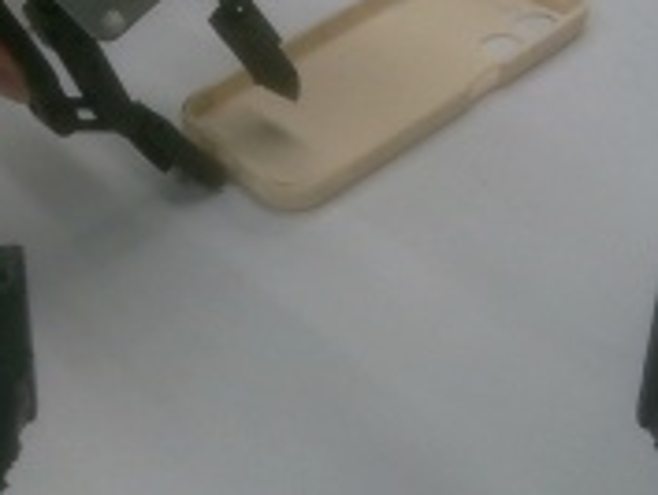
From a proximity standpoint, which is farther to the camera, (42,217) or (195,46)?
(195,46)

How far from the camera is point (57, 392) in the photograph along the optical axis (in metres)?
0.25

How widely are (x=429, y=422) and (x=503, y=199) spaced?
0.09 m

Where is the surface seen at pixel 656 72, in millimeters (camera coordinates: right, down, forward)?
(127, -69, 326)

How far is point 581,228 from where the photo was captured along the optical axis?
273 millimetres

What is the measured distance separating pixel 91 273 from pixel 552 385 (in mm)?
156

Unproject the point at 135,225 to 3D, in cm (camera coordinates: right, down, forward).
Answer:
(-7.2, -0.8, 29.3)

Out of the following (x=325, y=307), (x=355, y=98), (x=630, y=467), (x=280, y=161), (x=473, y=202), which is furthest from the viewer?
(x=355, y=98)

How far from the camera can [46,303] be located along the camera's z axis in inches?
10.68

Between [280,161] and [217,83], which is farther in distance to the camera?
[217,83]

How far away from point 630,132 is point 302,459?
17.3cm

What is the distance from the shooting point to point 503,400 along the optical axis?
0.23m

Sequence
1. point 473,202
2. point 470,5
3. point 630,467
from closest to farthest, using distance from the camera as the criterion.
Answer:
point 630,467, point 473,202, point 470,5

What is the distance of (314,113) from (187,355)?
0.12m

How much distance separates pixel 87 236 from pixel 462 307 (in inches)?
5.39

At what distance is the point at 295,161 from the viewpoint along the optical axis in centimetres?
30.6

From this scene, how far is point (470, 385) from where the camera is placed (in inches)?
9.29

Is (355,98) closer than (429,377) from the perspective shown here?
No

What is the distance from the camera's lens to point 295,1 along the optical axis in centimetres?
39.0

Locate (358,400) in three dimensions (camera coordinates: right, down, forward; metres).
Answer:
(0.008, 0.044, 0.236)

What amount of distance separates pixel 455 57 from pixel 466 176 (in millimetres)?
72

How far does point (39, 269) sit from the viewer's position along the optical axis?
28.3 centimetres

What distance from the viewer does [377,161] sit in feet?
0.99
